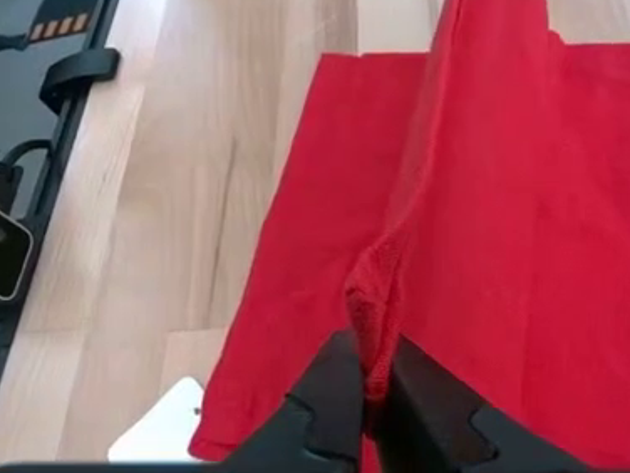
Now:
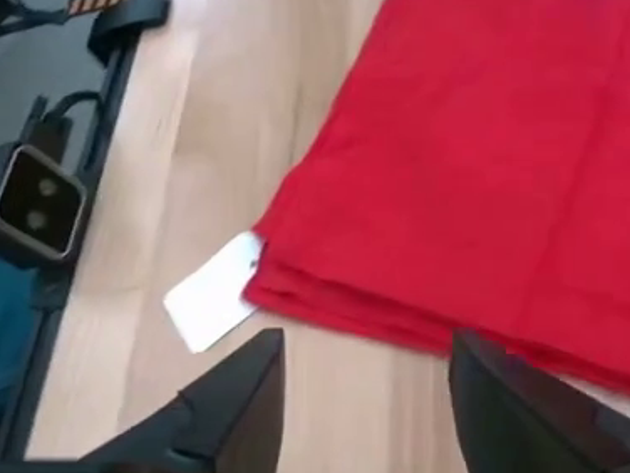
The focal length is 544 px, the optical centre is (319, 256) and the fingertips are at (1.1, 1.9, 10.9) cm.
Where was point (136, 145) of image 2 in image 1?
[83, 191]
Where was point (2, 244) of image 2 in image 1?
out of view
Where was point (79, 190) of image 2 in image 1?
[28, 235]
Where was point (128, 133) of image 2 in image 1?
[76, 181]
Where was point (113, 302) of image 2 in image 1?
[57, 340]
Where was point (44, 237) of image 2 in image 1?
out of view
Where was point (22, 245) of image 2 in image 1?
out of view
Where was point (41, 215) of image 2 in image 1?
out of view
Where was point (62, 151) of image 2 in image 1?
[12, 198]
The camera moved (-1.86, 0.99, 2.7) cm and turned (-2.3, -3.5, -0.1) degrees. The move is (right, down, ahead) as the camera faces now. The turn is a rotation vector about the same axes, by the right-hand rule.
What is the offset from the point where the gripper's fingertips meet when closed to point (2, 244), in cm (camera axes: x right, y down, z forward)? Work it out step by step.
Same point in image 1: out of view, so can't triangulate
Estimated depth ≈ 24.1 cm
Right of the camera ≈ -14.2 cm
Down from the camera ≈ -0.5 cm
From the fingertips = (right, down, depth) − fingertips = (-14.2, -0.5, 24.1) − (1.1, 1.9, 10.9) = (-15.3, -2.4, 13.2) cm
Between the fingers? no
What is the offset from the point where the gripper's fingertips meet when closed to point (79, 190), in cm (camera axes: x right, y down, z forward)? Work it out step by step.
Same point in image 1: (28, 235)
Lens distortion: small
With the camera's turn undone = (28, 235) rotated by (2.3, 3.5, 0.1) degrees = (69, 214)
Parallax in y = 214 − 190 = 24 px
Pixels from centre = 214 − 256 = -42 px
Depth = (focal length × move down − pixels from centre × move ahead) / parallax = (544 × 0.99 − (-42) × 2.7) / 24 = (538.56 − (-113.4)) / 24 = 651.96 / 24 = 27.2 cm
Right of the camera = (x − centre x) × depth / focal length = (79 − 319) × 27.2 / 544 = -12.0 cm
Down from the camera = (y − centre y) × depth / focal length = (190 − 256) × 27.2 / 544 = -3.3 cm
From the fingertips = (right, down, depth) − fingertips = (-12.0, -3.3, 27.2) − (1.1, 1.9, 10.9) = (-13.1, -5.2, 16.3) cm
Between the fingers? no
